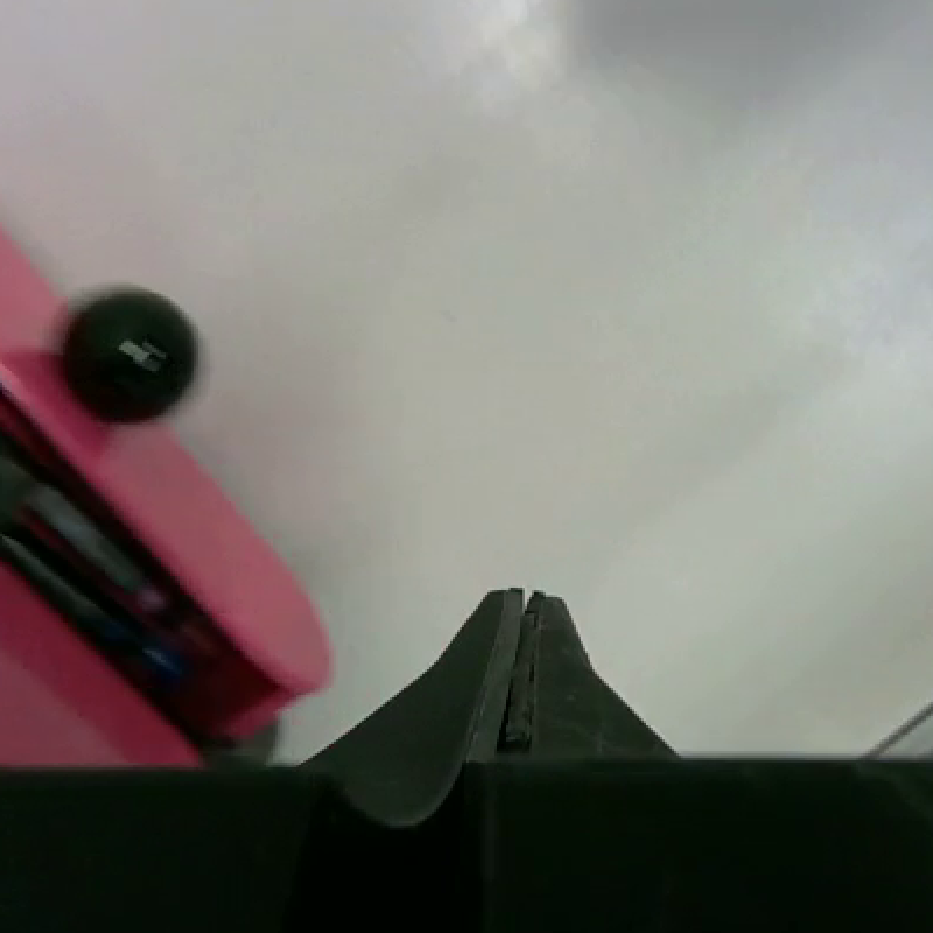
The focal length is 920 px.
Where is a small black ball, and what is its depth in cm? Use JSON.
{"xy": [129, 351], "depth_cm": 19.4}
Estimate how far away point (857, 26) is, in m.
0.292
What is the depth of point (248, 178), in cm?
27.9
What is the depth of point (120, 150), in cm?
27.1
